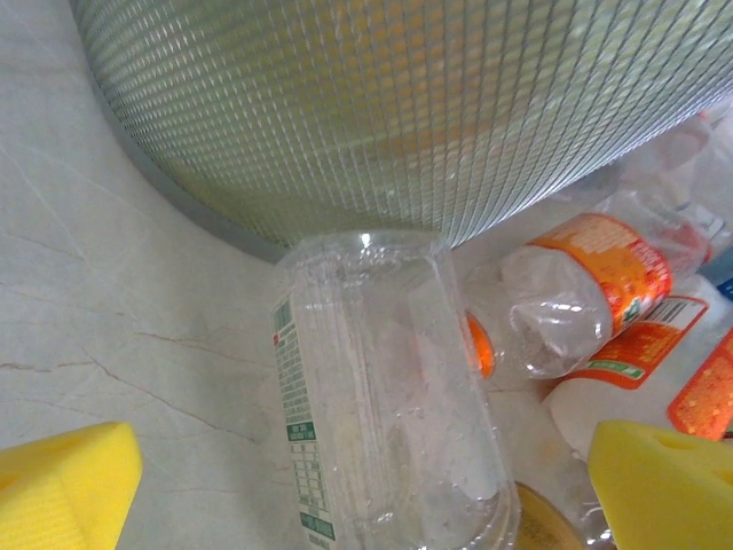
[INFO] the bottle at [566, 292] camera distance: 17.9 centimetres
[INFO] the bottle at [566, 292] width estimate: 5.4 centimetres
